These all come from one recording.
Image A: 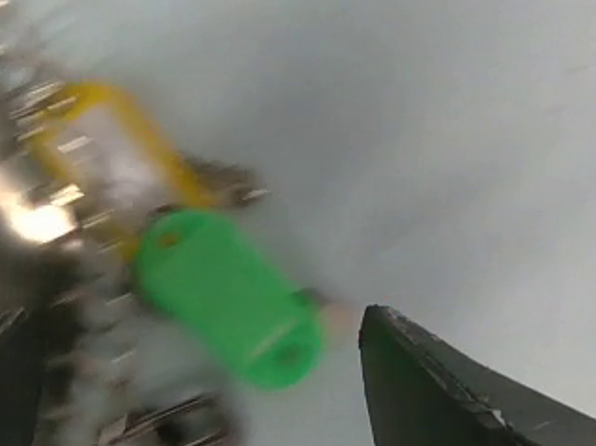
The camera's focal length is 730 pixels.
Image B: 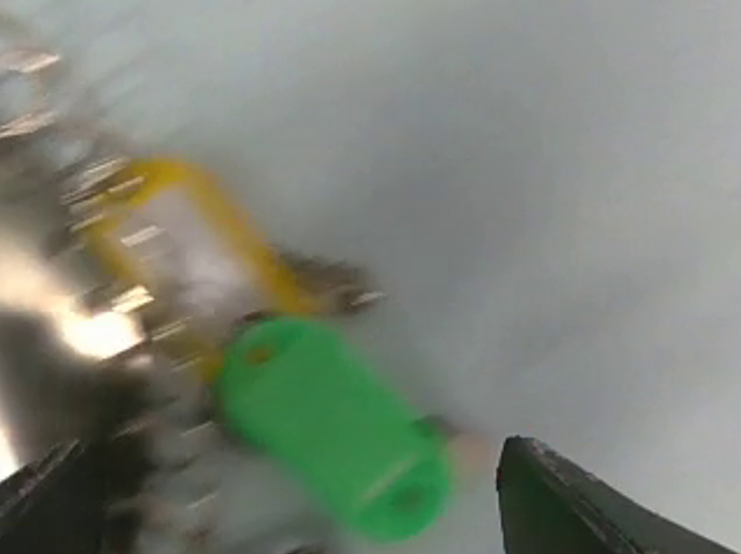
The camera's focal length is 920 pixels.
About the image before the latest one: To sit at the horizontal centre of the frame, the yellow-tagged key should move right.
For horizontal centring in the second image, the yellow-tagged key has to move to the right.
